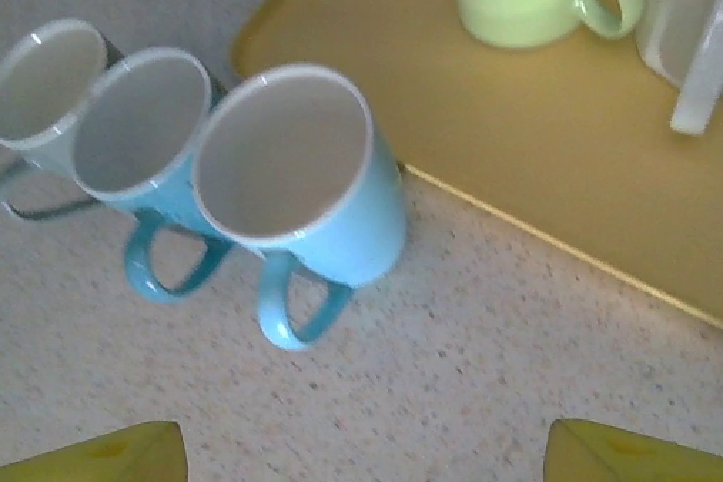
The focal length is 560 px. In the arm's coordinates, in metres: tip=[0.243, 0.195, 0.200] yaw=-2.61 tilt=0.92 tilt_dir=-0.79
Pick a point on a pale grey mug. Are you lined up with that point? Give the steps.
Pale grey mug: at (40, 86)
Spot straight below the gripper: (492, 475)
Error right in the image ≈ -0.235 m
Error up in the image ≈ 0.218 m
Image right, in the arm's axes = (cos(yaw), sin(yaw)) = (cos(-2.61), sin(-2.61)) = (-0.862, -0.507)
Image up, in the arm's axes = (-sin(yaw), cos(yaw)) = (0.507, -0.862)
Move = error right × image right + error up × image up = -0.235 × (-0.862, -0.507) + 0.218 × (0.507, -0.862) = (0.313, -0.069) m
Target = tip + move = (0.243, 0.195) + (0.313, -0.069) = (0.556, 0.126) m
Length of the move = √(0.313² + (-0.069)²) = 0.321 m
Lined up (within 0.02 m)? 0.321 ≥ 0.02, so no
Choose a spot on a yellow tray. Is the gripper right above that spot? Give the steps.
Yellow tray: at (568, 178)
Spot straight below the gripper: (492, 475)
Error right in the image ≈ 0.054 m
Error up in the image ≈ 0.142 m
Image right, in the arm's axes = (cos(yaw), sin(yaw)) = (cos(-2.61), sin(-2.61)) = (-0.862, -0.507)
Image up, in the arm's axes = (-sin(yaw), cos(yaw)) = (0.507, -0.862)
Move = error right × image right + error up × image up = 0.054 × (-0.862, -0.507) + 0.142 × (0.507, -0.862) = (0.025, -0.150) m
Target = tip + move = (0.243, 0.195) + (0.025, -0.150) = (0.268, 0.045) m
Length of the move = √(0.025² + (-0.150)²) = 0.152 m
Lined up (within 0.02 m)? 0.152 ≥ 0.02, so no
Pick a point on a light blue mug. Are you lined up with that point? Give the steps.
Light blue mug: at (304, 171)
Spot straight below the gripper: (492, 475)
Error right in the image ≈ -0.075 m
Error up in the image ≈ 0.147 m
Image right, in the arm's axes = (cos(yaw), sin(yaw)) = (cos(-2.61), sin(-2.61)) = (-0.862, -0.507)
Image up, in the arm's axes = (-sin(yaw), cos(yaw)) = (0.507, -0.862)
Move = error right × image right + error up × image up = -0.075 × (-0.862, -0.507) + 0.147 × (0.507, -0.862) = (0.139, -0.089) m
Target = tip + move = (0.243, 0.195) + (0.139, -0.089) = (0.382, 0.106) m
Length of the move = √(0.139² + (-0.089)²) = 0.165 m
Lined up (within 0.02 m)? 0.165 ≥ 0.02, so no
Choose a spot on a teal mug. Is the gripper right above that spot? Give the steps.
Teal mug: at (143, 121)
Spot straight below the gripper: (492, 475)
Error right in the image ≈ -0.161 m
Error up in the image ≈ 0.180 m
Image right, in the arm's axes = (cos(yaw), sin(yaw)) = (cos(-2.61), sin(-2.61)) = (-0.862, -0.507)
Image up, in the arm's axes = (-sin(yaw), cos(yaw)) = (0.507, -0.862)
Move = error right × image right + error up × image up = -0.161 × (-0.862, -0.507) + 0.180 × (0.507, -0.862) = (0.230, -0.074) m
Target = tip + move = (0.243, 0.195) + (0.230, -0.074) = (0.473, 0.121) m
Length of the move = √(0.230² + (-0.074)²) = 0.242 m
Lined up (within 0.02 m)? 0.242 ≥ 0.02, so no
